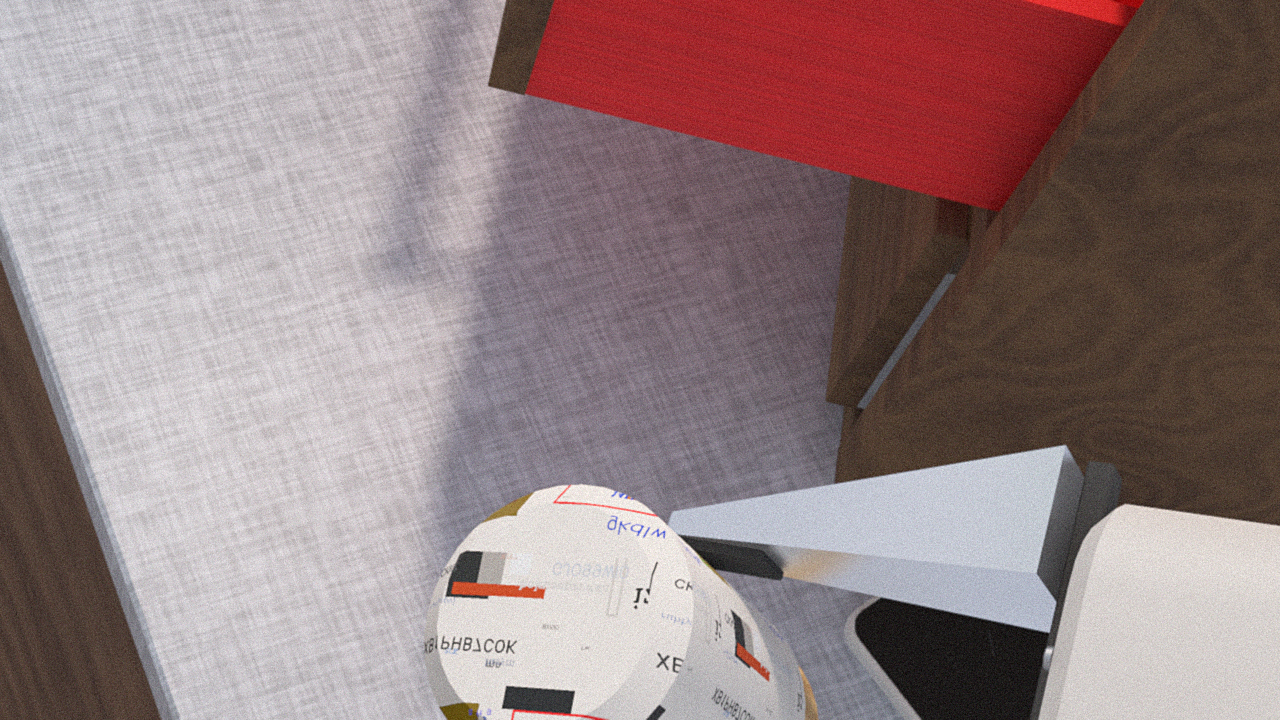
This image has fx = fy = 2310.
Prompt: The point at (646, 540): more than 600 millimeters from the lens or not?
Response: no

Prompt: is the point at (268, 361) more distant from the lens than the point at (994, 599)
Response: yes

Prompt: Depth-wise, which is further back, the point at (313, 276) or the point at (1167, 569)?
Response: the point at (313, 276)

Prompt: Judge whether the point at (1154, 321) lies more than 1200 millimeters away from the camera.
Response: no

Prompt: From the point at (1167, 569), how far is the point at (994, 599), in mm?
Response: 48 millimeters

Prompt: I need to know if the point at (491, 523) is closer than 300 millimeters to the camera.
Response: no

